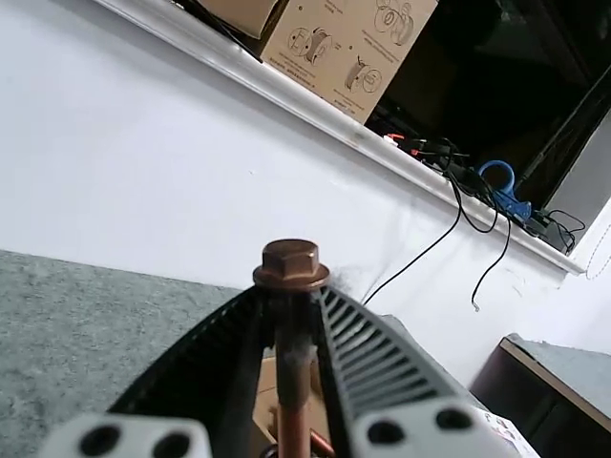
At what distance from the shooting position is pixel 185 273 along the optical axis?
1.705 ft

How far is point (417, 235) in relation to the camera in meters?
0.740

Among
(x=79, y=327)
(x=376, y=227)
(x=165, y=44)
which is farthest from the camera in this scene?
(x=376, y=227)

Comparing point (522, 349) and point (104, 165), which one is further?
point (522, 349)

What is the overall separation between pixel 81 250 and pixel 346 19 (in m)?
0.375

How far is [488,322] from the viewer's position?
3.312 feet

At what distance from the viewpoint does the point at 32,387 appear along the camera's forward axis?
28.0 centimetres

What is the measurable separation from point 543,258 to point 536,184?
0.563 feet

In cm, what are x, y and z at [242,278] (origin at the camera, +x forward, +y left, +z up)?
(57.3, 8.3, -6.5)

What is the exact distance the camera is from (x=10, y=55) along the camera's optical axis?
1.102ft

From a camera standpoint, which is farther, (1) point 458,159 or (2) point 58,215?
(1) point 458,159

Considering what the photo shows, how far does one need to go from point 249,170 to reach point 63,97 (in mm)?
199

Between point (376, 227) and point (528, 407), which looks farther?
point (528, 407)

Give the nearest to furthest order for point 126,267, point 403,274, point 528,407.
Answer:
point 126,267, point 403,274, point 528,407

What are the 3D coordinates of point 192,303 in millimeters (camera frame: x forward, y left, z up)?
(481, 125, -84)

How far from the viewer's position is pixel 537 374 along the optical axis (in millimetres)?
1029

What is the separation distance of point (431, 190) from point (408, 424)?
0.629m

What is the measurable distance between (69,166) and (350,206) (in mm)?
362

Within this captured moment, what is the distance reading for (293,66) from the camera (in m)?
0.478

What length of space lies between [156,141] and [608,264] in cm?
126.0

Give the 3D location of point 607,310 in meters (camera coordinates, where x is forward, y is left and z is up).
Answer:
(1.398, -0.985, -0.264)

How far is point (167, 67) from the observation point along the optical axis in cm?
40.5

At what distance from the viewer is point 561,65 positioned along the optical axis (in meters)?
0.899
